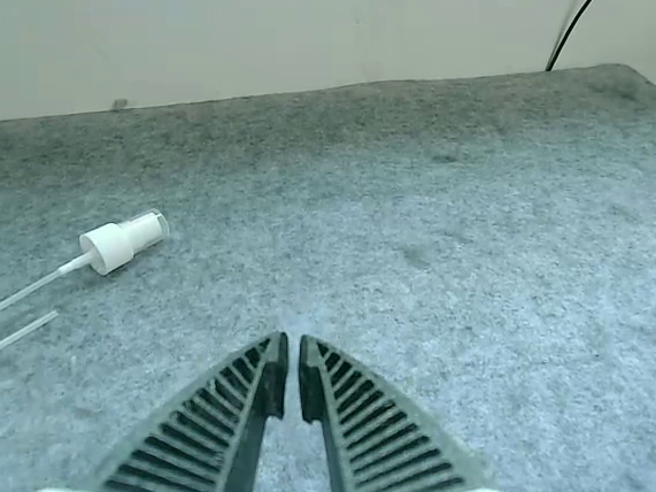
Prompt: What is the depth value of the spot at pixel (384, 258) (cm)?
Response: Around 29 cm.

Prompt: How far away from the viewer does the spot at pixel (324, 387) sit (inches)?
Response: Around 4 in.

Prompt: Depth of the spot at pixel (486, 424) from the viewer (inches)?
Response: Around 8 in.

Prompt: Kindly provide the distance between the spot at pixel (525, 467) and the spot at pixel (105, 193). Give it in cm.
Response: Around 27 cm.

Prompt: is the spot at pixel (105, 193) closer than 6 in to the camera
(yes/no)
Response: No.

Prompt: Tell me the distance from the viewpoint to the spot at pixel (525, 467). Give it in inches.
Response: Around 8 in.

